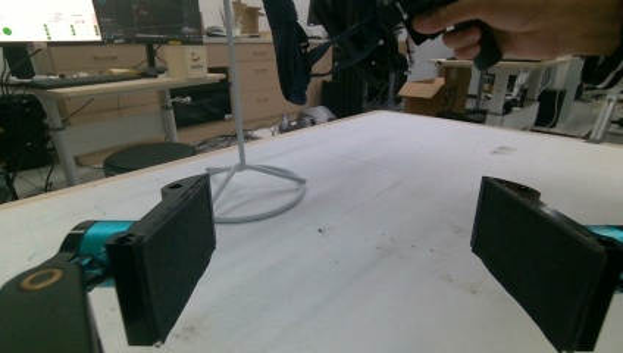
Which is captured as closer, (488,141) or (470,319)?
(470,319)

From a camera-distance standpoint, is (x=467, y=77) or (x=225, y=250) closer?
(x=225, y=250)

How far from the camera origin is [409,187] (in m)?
0.351

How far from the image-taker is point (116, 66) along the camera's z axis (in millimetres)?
2206

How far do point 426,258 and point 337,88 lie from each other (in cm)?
300.1

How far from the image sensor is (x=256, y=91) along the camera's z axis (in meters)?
3.009

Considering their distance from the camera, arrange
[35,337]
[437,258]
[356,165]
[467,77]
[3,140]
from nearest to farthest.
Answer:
[35,337]
[437,258]
[356,165]
[3,140]
[467,77]

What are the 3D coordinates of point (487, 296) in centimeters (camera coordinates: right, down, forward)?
(11.0, 7.5, 19.9)

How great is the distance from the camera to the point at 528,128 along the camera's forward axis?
2.526 metres

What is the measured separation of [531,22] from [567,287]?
283mm

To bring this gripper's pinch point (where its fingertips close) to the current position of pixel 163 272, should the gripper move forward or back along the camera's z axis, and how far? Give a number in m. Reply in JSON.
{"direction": "back", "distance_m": 0.047}

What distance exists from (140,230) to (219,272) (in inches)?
6.60

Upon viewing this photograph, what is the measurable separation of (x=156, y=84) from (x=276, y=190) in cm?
129.2

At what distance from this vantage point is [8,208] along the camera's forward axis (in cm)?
32.7

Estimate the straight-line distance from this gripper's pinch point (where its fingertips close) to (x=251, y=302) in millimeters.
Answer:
117

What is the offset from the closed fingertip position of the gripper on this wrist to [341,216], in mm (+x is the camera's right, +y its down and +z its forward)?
(18, 29, 179)

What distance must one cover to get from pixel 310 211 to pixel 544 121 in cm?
359.2

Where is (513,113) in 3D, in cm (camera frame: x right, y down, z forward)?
(137.1, -42.5, 215.4)

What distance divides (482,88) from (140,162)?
3465 millimetres

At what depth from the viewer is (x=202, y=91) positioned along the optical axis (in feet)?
8.910

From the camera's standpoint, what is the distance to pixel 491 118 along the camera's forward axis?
1960mm

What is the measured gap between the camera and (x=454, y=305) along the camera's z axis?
7.56 inches

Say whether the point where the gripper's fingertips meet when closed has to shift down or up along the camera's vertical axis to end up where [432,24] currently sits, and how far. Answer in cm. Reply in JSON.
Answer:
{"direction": "up", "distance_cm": 13.7}

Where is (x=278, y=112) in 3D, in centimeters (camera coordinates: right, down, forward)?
(-33.8, -64.8, 323.5)

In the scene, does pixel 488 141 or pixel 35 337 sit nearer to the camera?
pixel 35 337

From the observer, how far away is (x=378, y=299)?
0.647ft

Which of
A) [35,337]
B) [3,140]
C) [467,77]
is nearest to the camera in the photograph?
[35,337]
